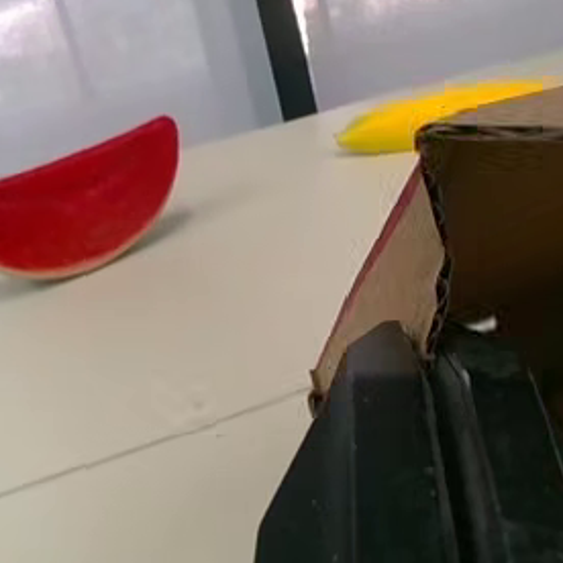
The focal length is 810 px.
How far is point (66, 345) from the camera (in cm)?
37.7
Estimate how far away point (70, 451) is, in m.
0.30
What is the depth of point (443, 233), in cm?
8.6
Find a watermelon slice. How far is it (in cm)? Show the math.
Location: (49, 221)
Endpoints: (51, 162), (91, 269)
Apparent size = sqrt((91 - 51)^2 + (269 - 162)^2) = 114 px
True size ≈ 6.1 cm
Distance = focal length * true size / apparent size = 810 * 6.1 / 114 = 43.3 cm
